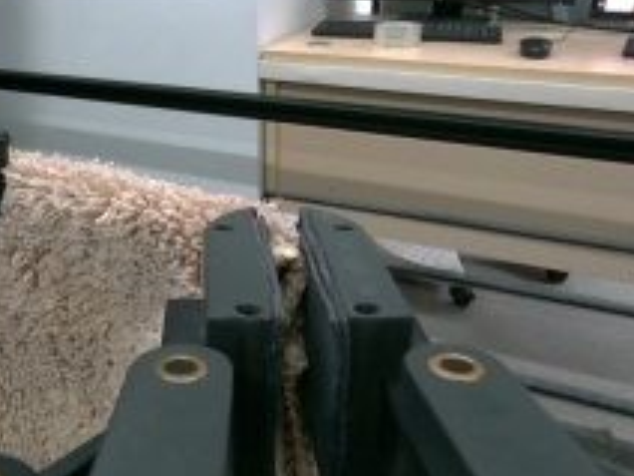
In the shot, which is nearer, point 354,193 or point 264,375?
point 264,375

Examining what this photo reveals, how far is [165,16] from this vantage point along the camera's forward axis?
146.3 centimetres

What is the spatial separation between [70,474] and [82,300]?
0.287 ft

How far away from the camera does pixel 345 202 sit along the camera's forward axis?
1570 millimetres

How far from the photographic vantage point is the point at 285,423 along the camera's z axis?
9.1cm

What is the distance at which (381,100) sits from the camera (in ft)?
4.60

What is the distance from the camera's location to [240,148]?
1567 mm

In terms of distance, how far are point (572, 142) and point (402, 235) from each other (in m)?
0.58

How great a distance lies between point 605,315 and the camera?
1895 millimetres

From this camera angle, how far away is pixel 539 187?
54.78 inches

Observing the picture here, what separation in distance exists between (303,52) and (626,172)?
0.68 meters

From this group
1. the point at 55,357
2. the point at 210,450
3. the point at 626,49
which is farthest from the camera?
the point at 626,49

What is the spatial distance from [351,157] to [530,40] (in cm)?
43.6

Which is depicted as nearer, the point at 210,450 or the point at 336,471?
the point at 210,450

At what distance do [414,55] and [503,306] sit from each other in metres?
0.84

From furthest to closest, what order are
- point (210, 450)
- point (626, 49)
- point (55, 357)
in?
point (626, 49) > point (55, 357) > point (210, 450)

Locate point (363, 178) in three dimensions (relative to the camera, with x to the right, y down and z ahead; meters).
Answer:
(0.101, -0.138, 1.526)

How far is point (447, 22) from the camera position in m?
1.65

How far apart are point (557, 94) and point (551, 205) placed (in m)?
0.24

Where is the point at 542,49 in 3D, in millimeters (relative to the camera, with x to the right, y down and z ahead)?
(443, -377, 1364)

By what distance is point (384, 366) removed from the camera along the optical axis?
8.0cm

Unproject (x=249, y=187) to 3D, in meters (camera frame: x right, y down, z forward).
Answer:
(-0.170, -0.126, 1.607)

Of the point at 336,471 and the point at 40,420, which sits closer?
the point at 336,471
